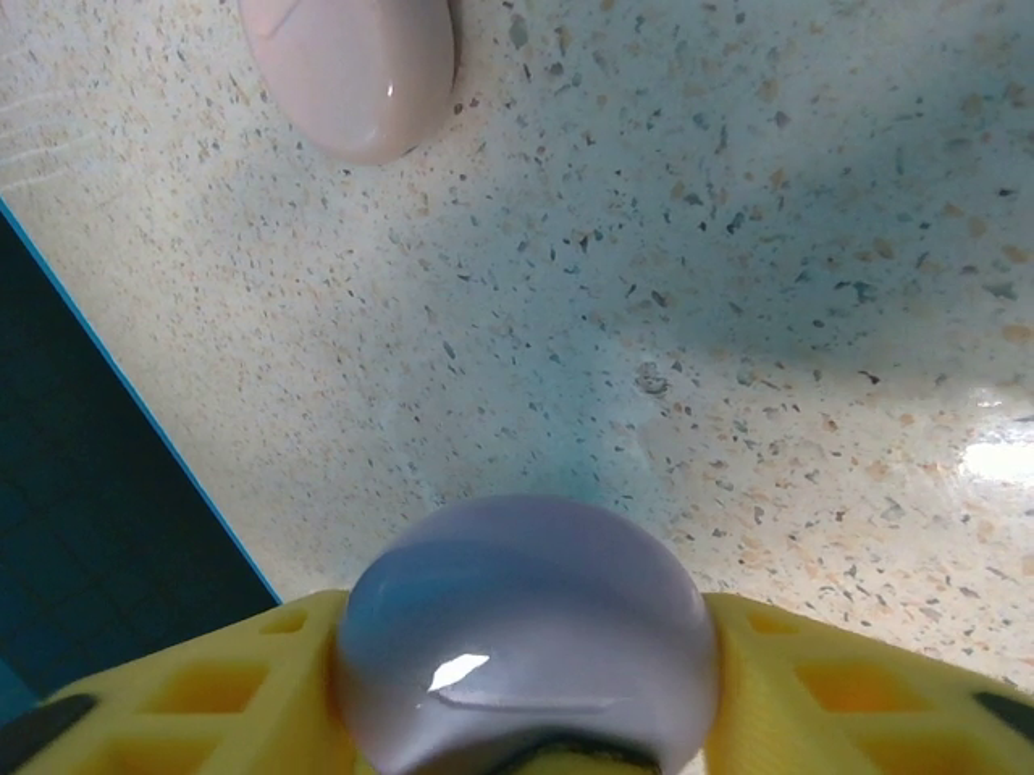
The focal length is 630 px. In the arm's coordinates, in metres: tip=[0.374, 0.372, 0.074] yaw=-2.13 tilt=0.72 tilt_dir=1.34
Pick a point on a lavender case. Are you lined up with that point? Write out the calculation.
Lavender case: pixel (525, 622)
Going straight down, the gripper lands at: (716, 420)
Gap right in the image ≈ 0.008 m (measured in the arm's xy plane; from this camera angle, the point appears left of the landing spot)
Gap up in the image ≈ 0.023 m (measured in the arm's xy plane; from this camera angle, the point appears below the landing spot)
Image right, in the arm's axes = (cos(yaw), sin(yaw)) = (cos(-2.13), sin(-2.13)) = (-0.531, -0.848)
Image up, in the arm's axes = (-sin(yaw), cos(yaw)) = (0.848, -0.531)
Move = gap right * image right + gap up * image up = 0.008 * (-0.531, -0.848) + 0.023 * (0.848, -0.531) = (0.015, -0.019) m
New position = tip + move = (0.374, 0.372) + (0.015, -0.019) = (0.389, 0.353) m
Distance to move = sqrt(0.015^2 + (-0.019)^2) = 0.024 m
Lined up (within 0.02 m)? 0.024 >= 0.02, so no
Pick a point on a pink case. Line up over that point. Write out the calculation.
Pink case: pixel (348, 65)
Going straight down, the gripper lands at: (716, 420)
Gap right in the image ≈ -0.074 m
Gap up in the image ≈ 0.061 m
Image right, in the arm's axes = (cos(yaw), sin(yaw)) = (cos(-2.13), sin(-2.13)) = (-0.531, -0.848)
Image up, in the arm's axes = (-sin(yaw), cos(yaw)) = (0.848, -0.531)
Move = gap right * image right + gap up * image up = -0.074 * (-0.531, -0.848) + 0.061 * (0.848, -0.531) = (0.091, 0.030) m
New position = tip + move = (0.374, 0.372) + (0.091, 0.030) = (0.465, 0.402) m
Distance to move = sqrt(0.091^2 + 0.030^2) = 0.096 m
Lined up before the move (within 0.02 m)? 0.096 >= 0.02, so no
